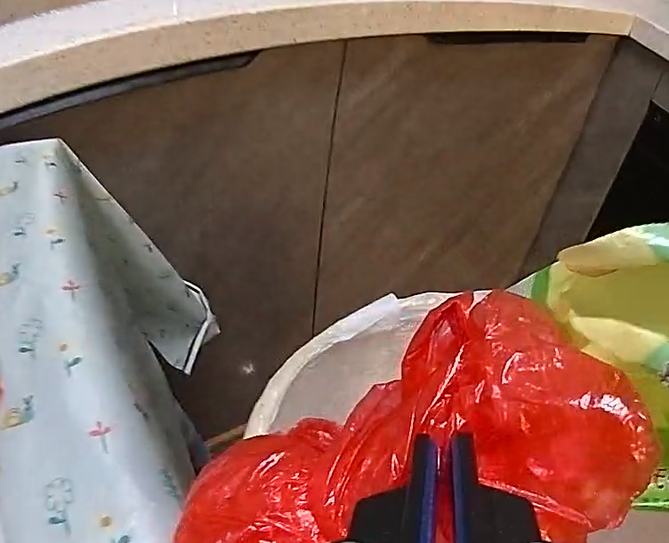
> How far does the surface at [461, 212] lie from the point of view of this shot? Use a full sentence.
The camera is separated from the surface at [461, 212] by 87 centimeters.
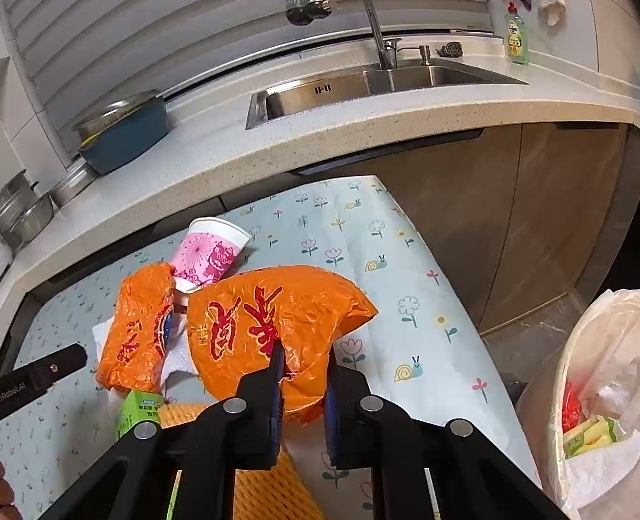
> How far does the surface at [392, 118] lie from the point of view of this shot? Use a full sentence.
The camera is separated from the surface at [392, 118] by 34 centimeters.
